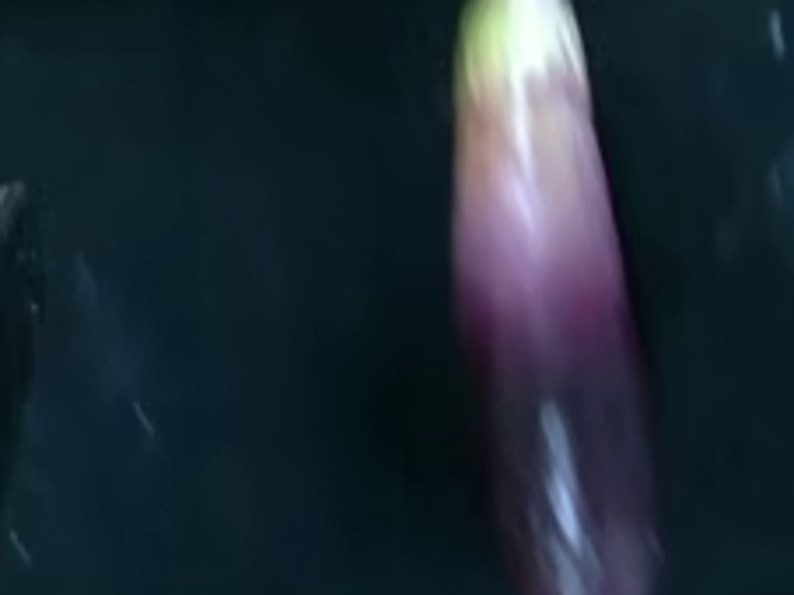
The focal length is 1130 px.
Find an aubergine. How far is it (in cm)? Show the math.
Position in the image: (547, 323)
Edges: (456, 283), (621, 252)
Apparent size = √((621 - 456)² + (283 - 252)²) = 168 px
True size ≈ 3.6 cm
Distance from the camera = focal length × true size / apparent size = 1130 × 3.6 / 168 = 24.2 cm
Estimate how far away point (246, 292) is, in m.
0.269
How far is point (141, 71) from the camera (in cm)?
25.1
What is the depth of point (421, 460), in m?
0.290
